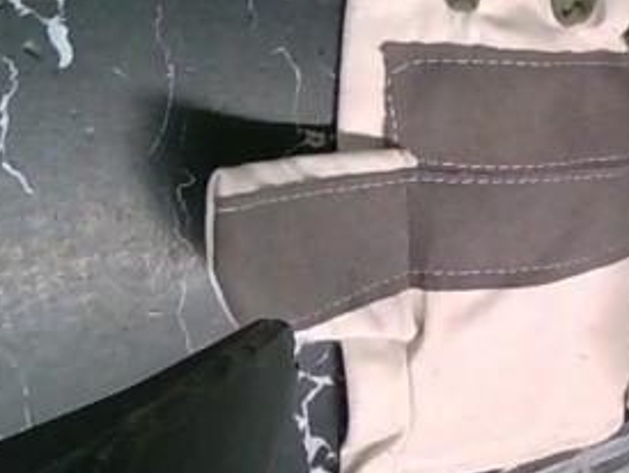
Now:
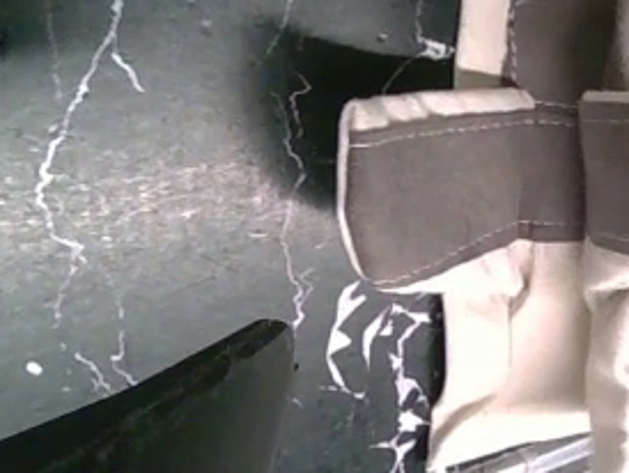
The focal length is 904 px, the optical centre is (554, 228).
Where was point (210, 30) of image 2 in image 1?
[93, 136]
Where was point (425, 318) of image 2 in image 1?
[328, 380]
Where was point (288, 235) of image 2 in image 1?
[184, 312]
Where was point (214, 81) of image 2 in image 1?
[101, 180]
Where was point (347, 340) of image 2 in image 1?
hidden
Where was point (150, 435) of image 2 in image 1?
on the gripper
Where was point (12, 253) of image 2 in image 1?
out of view
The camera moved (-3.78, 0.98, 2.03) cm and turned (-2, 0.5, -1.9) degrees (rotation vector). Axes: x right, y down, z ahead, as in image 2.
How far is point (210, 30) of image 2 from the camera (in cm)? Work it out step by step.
Same point in image 1: (93, 136)
Lens distortion: small
With the camera's turn undone = (93, 136) rotated by (2, -0.5, 1.9) degrees = (85, 88)
Parallax in x = 85 - 210 = -125 px
Pixels from centre = 85 - 554 = -469 px
Depth = (focal length * move right - pixels from centre * move ahead) / parallax = (904 * (-3.78) - (-469) * 2.03) / (-125) = (-3417.12 - (-952.07)) / (-125) = -2465.05 / (-125) = 19.7 cm
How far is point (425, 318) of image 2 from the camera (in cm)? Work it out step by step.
Same point in image 1: (328, 380)
Lens distortion: small
With the camera's turn undone = (328, 380) rotated by (2, -0.5, 1.9) degrees = (316, 340)
Parallax in x = 316 - 425 = -109 px
Pixels from centre = 316 - 554 = -238 px
Depth = (focal length * move right - pixels from centre * move ahead) / parallax = (904 * (-3.78) - (-238) * 2.03) / (-109) = (-3417.12 - (-483.14)) / (-109) = -2933.98 / (-109) = 26.9 cm
